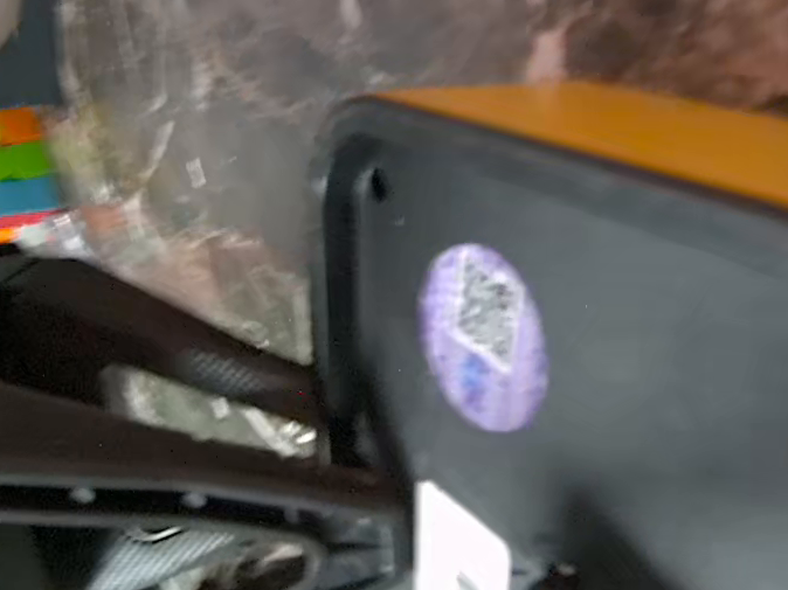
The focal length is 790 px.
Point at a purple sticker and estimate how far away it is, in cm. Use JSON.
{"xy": [478, 313], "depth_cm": 10.0}
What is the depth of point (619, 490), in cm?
8.7
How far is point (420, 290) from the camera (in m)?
0.110
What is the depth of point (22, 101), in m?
0.359
